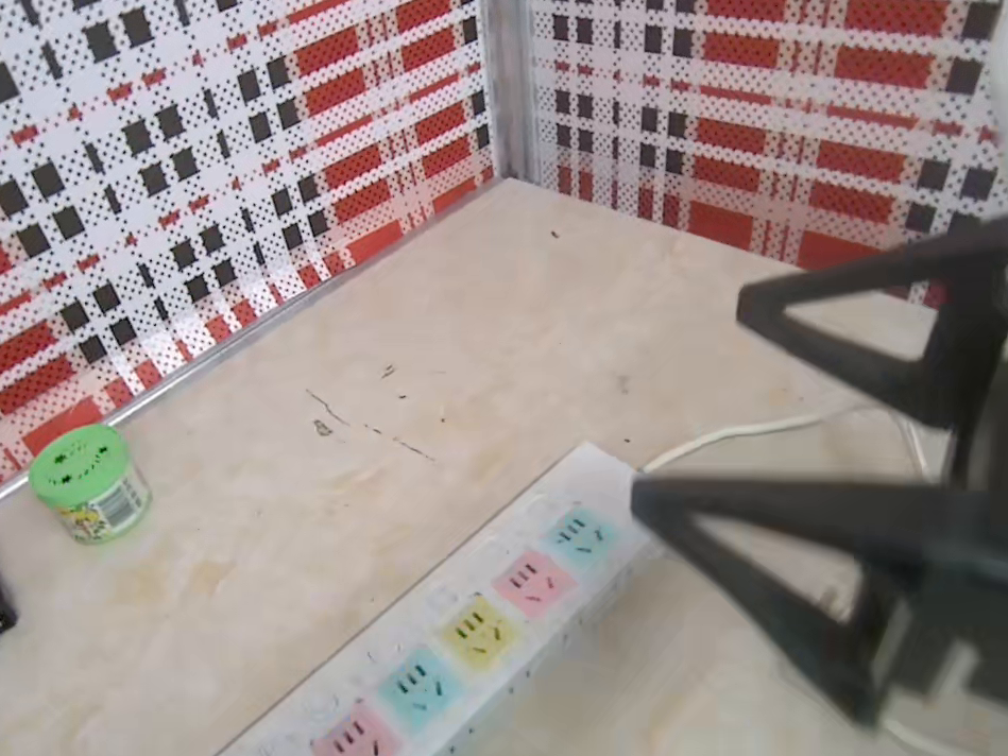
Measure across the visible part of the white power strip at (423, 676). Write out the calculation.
Physical size ≈ 8.0 cm
Edges: (375, 620), (472, 733)
Size in pixels = √((472 - 375)² + (733 - 620)²) = 149 px
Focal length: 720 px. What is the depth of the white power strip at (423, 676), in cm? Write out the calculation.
Distance from the camera = focal length · physical size / size in pixels = 720 · 8.0 / 149 = 38.7 cm
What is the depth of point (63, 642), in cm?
46.6
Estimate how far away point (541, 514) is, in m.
0.43
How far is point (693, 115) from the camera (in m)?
0.68
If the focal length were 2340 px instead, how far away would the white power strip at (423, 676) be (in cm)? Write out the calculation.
Distance from the camera = focal length · physical size / size in pixels = 2340 · 8.0 / 149 = 125.6 cm
